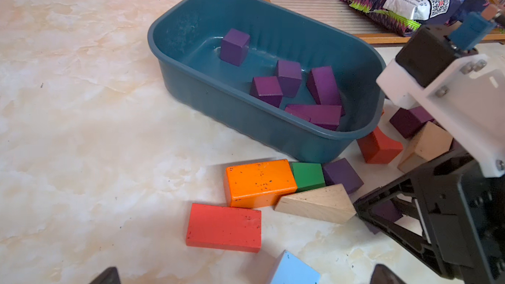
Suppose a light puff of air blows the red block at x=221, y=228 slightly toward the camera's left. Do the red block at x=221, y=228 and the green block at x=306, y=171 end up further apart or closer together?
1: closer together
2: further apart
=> 2
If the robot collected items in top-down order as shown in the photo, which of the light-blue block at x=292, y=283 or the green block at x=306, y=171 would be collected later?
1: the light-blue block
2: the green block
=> 1
